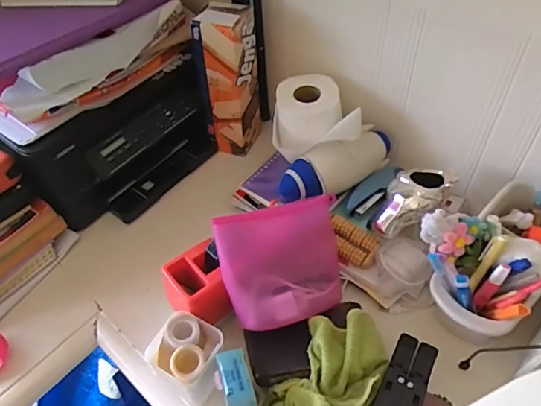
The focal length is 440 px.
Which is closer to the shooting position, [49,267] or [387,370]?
[387,370]

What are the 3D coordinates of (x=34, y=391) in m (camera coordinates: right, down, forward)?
(-0.331, 0.264, 0.609)

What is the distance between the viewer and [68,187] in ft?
2.253

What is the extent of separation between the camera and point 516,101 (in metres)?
0.604

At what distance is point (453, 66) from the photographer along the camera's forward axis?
0.622 m

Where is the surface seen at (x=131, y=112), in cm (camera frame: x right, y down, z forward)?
(-23.8, -15.4, 73.3)

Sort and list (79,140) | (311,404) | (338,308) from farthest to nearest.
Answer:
(79,140) > (338,308) > (311,404)

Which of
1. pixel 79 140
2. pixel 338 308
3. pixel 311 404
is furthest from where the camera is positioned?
pixel 79 140

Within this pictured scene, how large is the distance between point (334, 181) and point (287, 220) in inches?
5.00

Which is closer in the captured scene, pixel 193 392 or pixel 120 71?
pixel 193 392

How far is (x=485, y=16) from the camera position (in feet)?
1.856

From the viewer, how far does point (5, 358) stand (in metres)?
0.613

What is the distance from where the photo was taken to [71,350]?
63.5 centimetres

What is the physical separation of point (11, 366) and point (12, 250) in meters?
0.168

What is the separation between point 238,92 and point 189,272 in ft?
1.069

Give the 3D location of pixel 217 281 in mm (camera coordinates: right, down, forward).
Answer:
(-69, 101, 576)

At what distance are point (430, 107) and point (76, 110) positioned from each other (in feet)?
1.789

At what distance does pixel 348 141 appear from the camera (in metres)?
0.701

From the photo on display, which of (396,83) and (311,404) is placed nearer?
(311,404)

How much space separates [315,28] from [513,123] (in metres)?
0.334

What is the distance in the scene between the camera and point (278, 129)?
75.0 centimetres

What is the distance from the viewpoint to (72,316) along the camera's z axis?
644mm

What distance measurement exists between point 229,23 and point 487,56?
0.356 m
